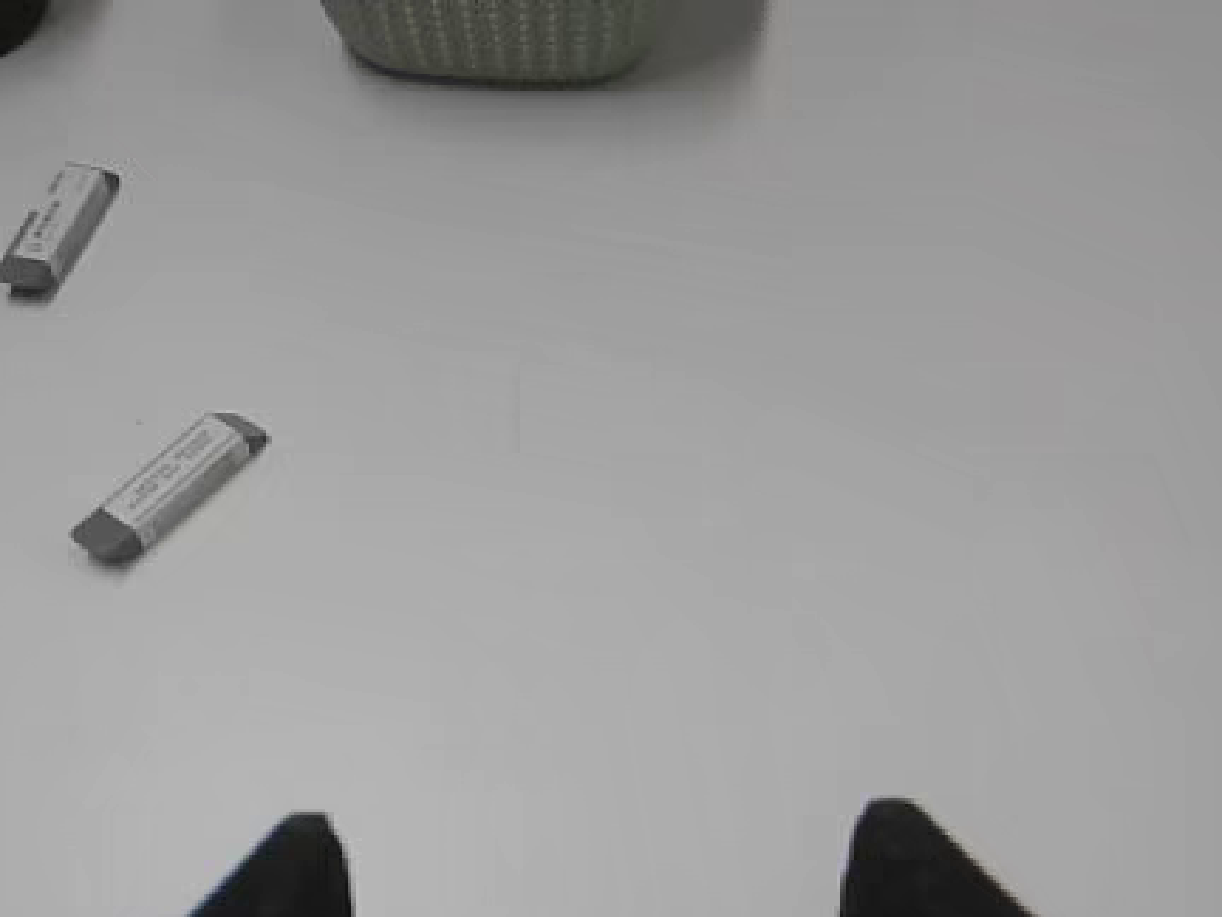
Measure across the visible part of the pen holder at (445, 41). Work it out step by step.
Actual size ≈ 11.1 cm
Opposite edges: (346, 42), (652, 42)
Size in the image = 652 - 346 = 306 px
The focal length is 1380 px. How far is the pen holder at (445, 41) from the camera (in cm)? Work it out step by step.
Depth = focal length · actual size / size in the image = 1380 · 11.1 / 306 = 50.1 cm
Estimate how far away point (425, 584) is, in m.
0.399
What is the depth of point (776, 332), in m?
0.451
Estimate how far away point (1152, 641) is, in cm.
38.9
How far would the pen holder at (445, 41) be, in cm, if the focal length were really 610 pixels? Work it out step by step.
Depth = focal length · actual size / size in the image = 610 · 11.1 / 306 = 22.1 cm
